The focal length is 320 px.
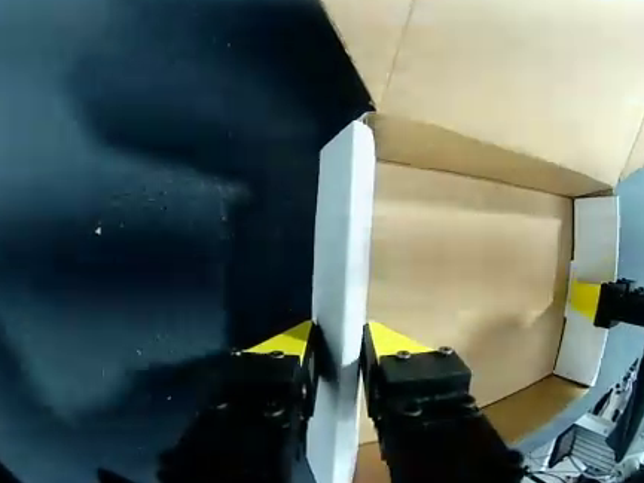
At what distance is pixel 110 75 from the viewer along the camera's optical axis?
0.090 metres

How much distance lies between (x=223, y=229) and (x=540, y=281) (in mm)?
182

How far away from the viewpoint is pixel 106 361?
9.6 centimetres

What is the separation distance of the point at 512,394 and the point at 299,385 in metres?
0.172

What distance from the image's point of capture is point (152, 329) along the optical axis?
0.102 meters

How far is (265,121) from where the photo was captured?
11.0 centimetres

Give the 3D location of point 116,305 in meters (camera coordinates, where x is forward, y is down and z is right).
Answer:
(0.097, 0.026, -0.076)

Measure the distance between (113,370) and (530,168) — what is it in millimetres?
194

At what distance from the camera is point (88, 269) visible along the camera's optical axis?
0.306 feet

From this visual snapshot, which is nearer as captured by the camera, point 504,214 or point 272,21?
point 272,21

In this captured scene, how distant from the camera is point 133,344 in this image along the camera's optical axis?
100 mm

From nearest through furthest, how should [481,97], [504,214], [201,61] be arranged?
1. [481,97]
2. [201,61]
3. [504,214]

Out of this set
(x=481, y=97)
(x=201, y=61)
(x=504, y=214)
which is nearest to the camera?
(x=481, y=97)

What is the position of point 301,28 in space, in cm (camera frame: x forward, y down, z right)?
(11.1, -8.9, -1.0)

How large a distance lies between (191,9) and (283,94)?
0.058 m

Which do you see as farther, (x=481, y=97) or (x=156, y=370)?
(x=156, y=370)

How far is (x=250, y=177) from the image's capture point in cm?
11.0

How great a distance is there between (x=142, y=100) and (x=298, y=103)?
0.062 metres

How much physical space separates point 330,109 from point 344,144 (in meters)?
0.035

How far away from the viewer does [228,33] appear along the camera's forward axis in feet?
0.336

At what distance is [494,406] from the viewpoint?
0.507 ft

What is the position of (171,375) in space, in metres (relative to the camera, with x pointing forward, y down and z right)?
(0.105, 0.053, -0.059)
